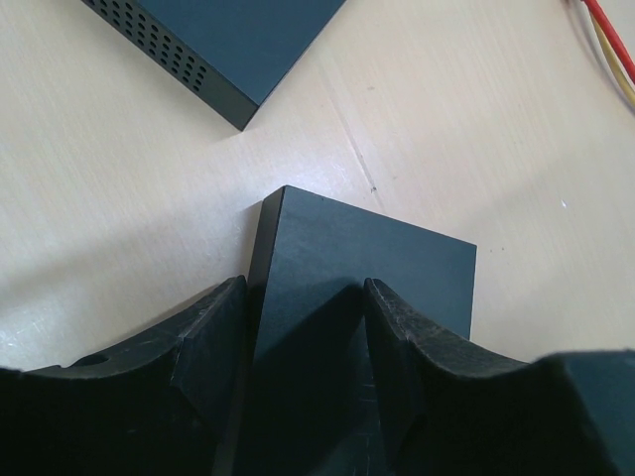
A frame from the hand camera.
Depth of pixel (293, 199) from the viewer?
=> That's 13.9 centimeters.
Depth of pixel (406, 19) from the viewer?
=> That's 21.4 centimeters.
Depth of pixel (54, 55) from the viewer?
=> That's 13.5 centimeters.
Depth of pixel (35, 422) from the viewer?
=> That's 4.3 centimeters.
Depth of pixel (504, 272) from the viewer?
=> That's 22.4 centimeters.
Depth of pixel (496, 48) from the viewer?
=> That's 24.6 centimeters.
